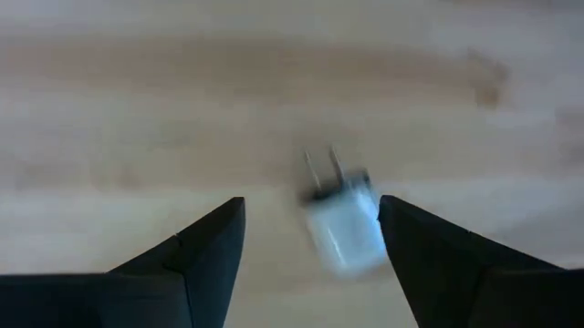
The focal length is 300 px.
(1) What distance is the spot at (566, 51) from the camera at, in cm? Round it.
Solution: 22 cm
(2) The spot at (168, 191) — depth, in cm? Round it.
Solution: 13 cm
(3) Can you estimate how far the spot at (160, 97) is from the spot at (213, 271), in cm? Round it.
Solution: 9 cm
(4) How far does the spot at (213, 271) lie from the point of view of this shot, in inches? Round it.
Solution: 3 in
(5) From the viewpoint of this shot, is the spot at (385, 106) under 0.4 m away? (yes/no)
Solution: yes
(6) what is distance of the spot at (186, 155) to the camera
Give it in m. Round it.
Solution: 0.14 m
